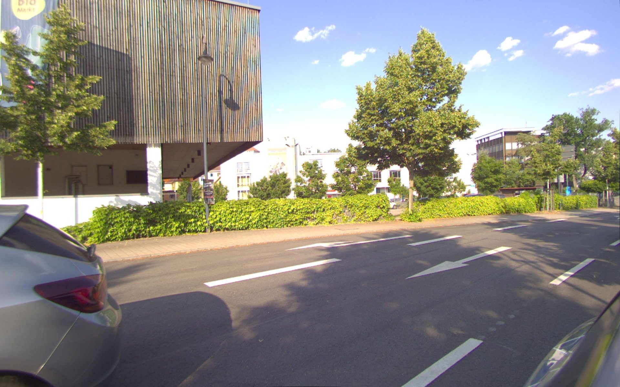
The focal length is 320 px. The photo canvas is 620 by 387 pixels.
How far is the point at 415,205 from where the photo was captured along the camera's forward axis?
15533 mm

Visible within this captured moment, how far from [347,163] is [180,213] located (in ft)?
59.3

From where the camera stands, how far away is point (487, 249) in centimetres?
818

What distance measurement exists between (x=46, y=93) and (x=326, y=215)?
10.2 metres

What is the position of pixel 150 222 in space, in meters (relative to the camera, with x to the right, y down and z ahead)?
(-5.00, 1.02, 10.31)

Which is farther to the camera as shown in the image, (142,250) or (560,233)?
(560,233)

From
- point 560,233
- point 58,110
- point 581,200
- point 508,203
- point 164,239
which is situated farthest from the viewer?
point 581,200

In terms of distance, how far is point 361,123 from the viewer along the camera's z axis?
15.0 meters

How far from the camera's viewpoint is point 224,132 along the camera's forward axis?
12.8 metres

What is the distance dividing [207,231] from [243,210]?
1.51 metres

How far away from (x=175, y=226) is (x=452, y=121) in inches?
479

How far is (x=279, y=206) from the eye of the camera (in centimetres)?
1286

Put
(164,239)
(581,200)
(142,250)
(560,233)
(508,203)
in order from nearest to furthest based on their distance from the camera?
(142,250)
(164,239)
(560,233)
(508,203)
(581,200)

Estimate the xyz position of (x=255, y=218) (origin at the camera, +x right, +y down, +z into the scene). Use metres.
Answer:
(-1.95, 1.07, 12.30)

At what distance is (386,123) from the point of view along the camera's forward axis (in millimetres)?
15327

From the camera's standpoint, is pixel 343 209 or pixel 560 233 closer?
pixel 560 233

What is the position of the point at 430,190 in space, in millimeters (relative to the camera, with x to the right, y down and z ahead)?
(15745, 44, 40360)

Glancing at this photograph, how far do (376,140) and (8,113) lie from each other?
12.9 m

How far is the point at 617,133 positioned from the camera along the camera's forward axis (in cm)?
3532

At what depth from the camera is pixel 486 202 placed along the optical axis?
19116mm

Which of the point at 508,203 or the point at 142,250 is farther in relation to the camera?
the point at 508,203

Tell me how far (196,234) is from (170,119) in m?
4.43

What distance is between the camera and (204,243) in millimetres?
8977
